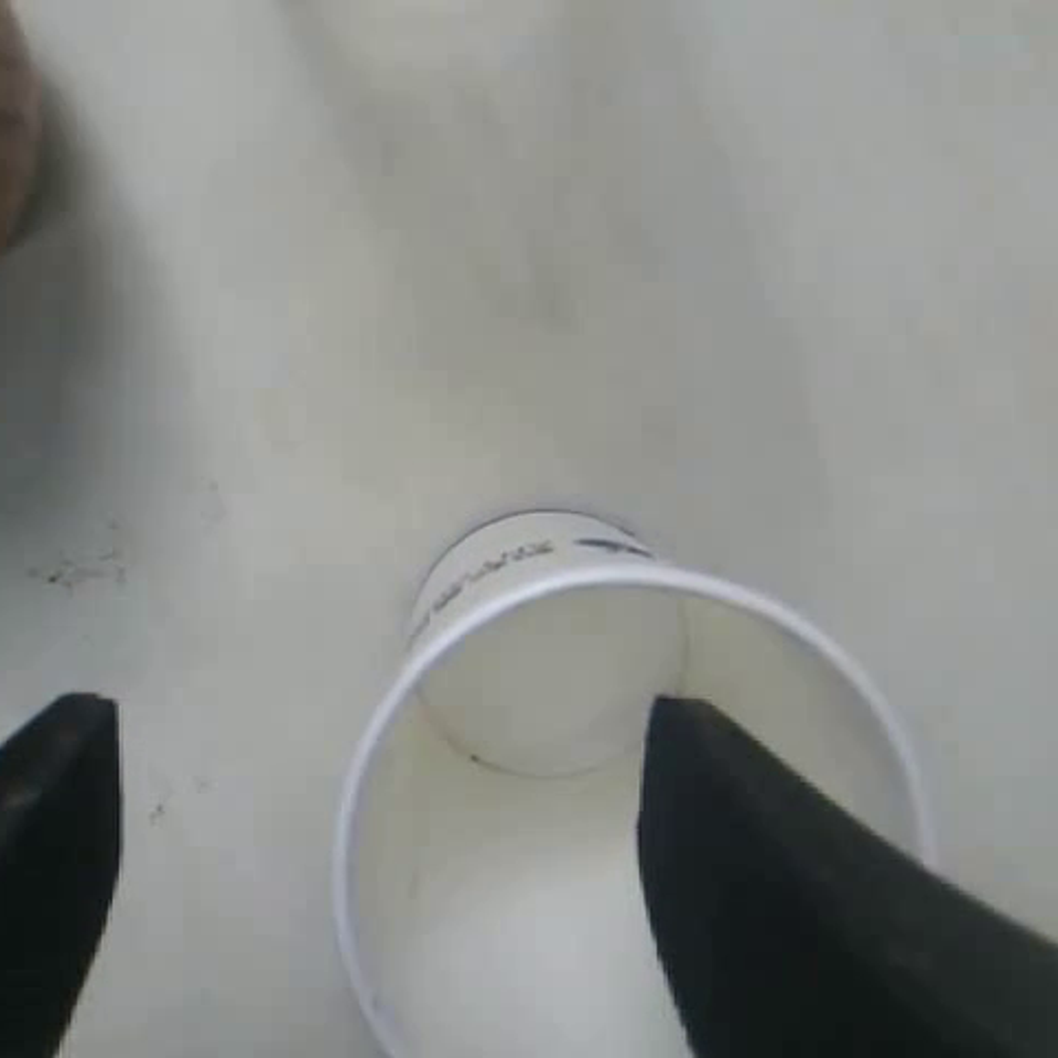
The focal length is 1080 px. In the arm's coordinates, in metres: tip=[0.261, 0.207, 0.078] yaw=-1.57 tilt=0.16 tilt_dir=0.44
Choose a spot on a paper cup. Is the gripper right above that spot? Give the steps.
Paper cup: at (571, 660)
Going straight down, the gripper lands at: (414, 548)
Gap right in the image: about 0.031 m
Gap up in the image: about -0.019 m
Image right, in the arm's axes = (cos(yaw), sin(yaw)) = (cos(-1.57), sin(-1.57)) = (0.001, -1.000)
Image up, in the arm's axes = (-sin(yaw), cos(yaw)) = (1.000, 0.001)
Move = gap right * image right + gap up * image up = 0.031 * (0.001, -1.000) + (-0.019) * (1.000, 0.001) = (-0.019, -0.031) m
New position = tip + move = (0.261, 0.207) + (-0.019, -0.031) = (0.242, 0.176) m
Length of the move = sqrt((-0.019)^2 + (-0.031)^2) = 0.036 m
Lined up (within 0.02 m)? 0.036 >= 0.02, so no
